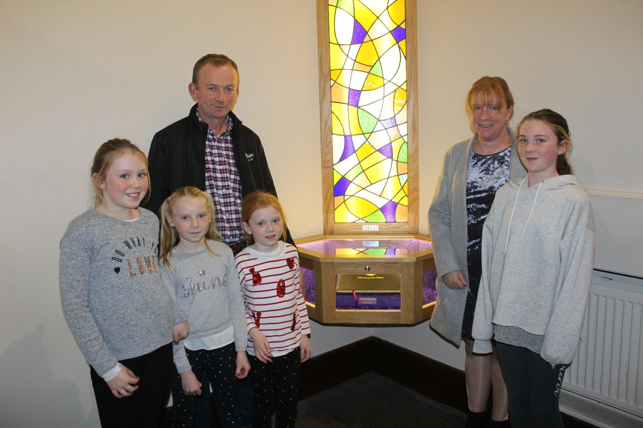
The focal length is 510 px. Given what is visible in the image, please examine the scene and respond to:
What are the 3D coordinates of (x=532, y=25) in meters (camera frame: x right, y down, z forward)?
(1.00, -0.89, 2.41)

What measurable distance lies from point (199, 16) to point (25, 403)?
1888 mm

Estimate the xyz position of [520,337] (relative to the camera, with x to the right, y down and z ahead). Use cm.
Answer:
(70, 43, 178)

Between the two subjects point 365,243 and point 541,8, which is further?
point 365,243

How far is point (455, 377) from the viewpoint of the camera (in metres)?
2.91

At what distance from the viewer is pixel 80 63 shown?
2150mm

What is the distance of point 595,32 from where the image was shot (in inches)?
86.6

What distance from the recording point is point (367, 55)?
298cm

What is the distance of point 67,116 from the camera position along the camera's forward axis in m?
2.13

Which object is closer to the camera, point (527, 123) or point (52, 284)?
point (527, 123)

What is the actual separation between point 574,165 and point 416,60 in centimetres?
109

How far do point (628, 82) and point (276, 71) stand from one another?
1689 millimetres

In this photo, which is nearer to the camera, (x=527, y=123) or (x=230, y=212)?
(x=527, y=123)

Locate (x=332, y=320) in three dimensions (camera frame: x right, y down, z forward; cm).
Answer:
(6, 55, 261)

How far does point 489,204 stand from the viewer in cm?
215

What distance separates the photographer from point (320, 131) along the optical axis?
9.98ft

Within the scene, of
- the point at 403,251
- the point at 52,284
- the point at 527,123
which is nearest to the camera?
the point at 527,123

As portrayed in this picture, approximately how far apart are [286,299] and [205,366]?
411 mm

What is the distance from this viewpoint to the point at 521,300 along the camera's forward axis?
175 cm

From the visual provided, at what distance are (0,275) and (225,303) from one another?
0.89 m

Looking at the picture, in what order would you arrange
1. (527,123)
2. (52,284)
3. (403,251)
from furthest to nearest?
(403,251), (52,284), (527,123)

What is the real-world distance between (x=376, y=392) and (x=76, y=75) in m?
2.36

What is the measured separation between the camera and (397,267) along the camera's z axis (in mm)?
2525
